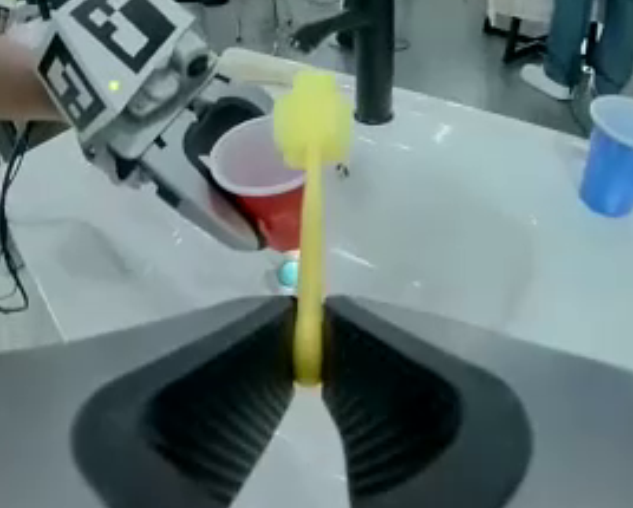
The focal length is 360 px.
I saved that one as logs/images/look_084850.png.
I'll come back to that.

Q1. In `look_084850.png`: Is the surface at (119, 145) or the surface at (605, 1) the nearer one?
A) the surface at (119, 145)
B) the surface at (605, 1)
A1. A

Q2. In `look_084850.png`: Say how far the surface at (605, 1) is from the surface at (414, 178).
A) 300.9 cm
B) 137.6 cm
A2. B

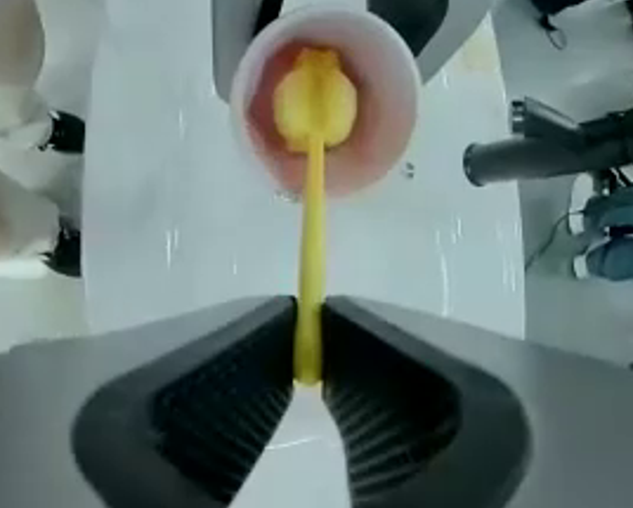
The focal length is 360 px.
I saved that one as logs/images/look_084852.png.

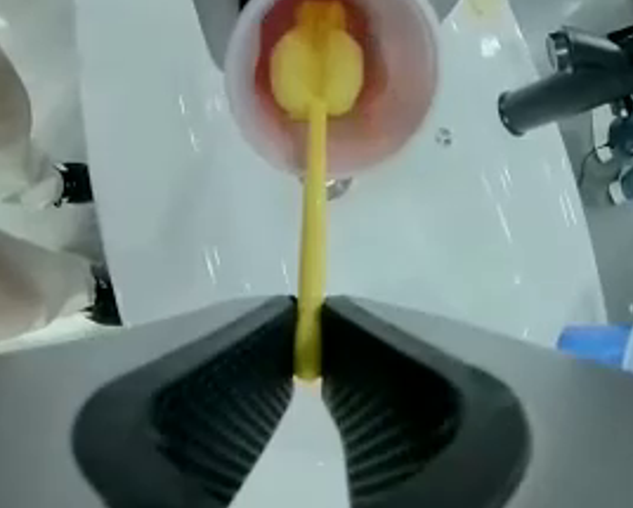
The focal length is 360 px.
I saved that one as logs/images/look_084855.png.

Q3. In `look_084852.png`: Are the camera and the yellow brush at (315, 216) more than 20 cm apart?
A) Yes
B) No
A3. B

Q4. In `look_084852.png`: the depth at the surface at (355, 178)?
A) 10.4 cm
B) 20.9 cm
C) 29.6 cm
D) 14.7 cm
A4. D

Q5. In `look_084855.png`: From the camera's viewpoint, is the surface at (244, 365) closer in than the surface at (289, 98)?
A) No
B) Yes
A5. B

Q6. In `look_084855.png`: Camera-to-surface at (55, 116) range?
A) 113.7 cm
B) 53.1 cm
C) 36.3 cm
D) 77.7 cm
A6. D

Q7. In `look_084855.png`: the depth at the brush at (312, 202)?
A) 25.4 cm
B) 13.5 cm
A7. B

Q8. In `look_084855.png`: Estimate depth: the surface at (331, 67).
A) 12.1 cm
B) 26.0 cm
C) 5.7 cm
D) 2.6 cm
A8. A

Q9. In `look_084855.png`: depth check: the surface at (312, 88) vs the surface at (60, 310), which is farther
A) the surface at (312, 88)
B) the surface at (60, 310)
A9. B

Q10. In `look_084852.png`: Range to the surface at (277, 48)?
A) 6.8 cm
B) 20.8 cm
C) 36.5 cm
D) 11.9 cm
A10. D

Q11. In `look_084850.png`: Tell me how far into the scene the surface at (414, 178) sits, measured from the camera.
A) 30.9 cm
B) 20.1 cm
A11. A

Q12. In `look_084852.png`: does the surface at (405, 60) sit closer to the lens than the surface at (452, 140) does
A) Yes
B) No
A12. A

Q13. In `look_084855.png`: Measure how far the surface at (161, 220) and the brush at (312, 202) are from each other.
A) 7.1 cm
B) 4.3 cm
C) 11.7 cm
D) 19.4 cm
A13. C

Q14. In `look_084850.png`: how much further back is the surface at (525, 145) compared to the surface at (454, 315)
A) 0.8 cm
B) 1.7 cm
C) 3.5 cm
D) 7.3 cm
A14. D

